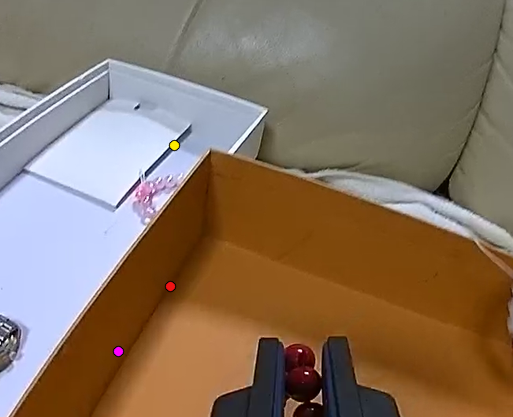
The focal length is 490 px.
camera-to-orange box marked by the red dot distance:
24.4 cm
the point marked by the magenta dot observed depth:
20.3 cm
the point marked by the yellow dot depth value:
34.2 cm
